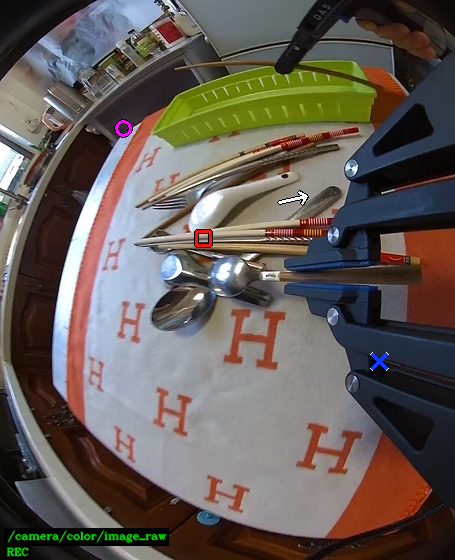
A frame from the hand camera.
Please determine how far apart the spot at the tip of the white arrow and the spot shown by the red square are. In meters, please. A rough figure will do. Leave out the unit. 0.10
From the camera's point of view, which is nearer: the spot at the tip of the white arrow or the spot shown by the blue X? spot shown by the blue X
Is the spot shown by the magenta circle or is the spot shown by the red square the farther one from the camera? spot shown by the magenta circle
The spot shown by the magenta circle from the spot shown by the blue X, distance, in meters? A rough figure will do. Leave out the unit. 1.12
